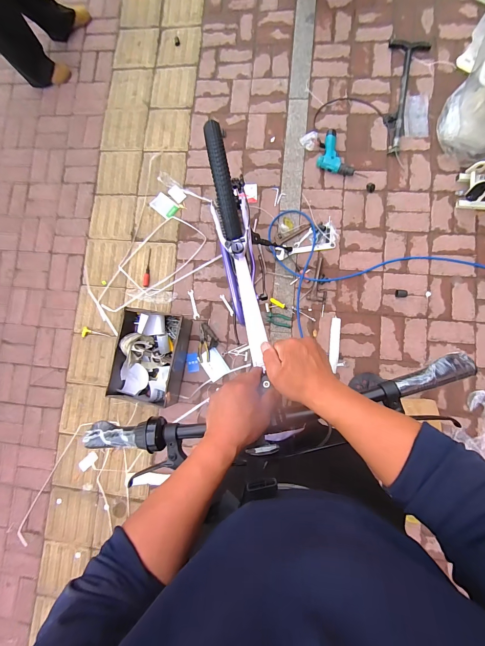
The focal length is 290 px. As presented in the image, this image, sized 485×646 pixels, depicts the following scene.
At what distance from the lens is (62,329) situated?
152.9 cm

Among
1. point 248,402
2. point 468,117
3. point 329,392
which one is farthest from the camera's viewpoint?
point 468,117

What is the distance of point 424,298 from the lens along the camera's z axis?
128.7 cm

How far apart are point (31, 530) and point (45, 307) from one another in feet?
3.610

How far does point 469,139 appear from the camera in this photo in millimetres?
1290

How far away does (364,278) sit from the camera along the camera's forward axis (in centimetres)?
133.9

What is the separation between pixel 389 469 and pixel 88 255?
165.2cm

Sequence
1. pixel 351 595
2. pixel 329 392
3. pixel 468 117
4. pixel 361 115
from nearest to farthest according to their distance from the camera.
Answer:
pixel 351 595, pixel 329 392, pixel 468 117, pixel 361 115

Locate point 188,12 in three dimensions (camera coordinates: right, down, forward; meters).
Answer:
(-0.306, -1.767, 1.645)

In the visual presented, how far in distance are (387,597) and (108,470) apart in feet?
4.739

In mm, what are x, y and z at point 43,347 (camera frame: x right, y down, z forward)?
(-1047, 130, 1523)

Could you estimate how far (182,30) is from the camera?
1628 millimetres

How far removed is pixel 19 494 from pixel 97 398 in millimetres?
624

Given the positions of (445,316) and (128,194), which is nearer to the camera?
(445,316)

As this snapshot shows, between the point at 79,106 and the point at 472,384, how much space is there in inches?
95.65

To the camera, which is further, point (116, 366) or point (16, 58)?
point (16, 58)

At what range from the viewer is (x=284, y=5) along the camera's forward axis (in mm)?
1572

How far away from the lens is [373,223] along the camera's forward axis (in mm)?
1372

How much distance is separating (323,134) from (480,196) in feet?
2.494

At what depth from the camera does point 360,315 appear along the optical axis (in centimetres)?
132.6

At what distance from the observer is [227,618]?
0.225 m

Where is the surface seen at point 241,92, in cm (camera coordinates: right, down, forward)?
(-0.7, -122.6, 153.9)

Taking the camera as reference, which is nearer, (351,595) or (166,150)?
(351,595)
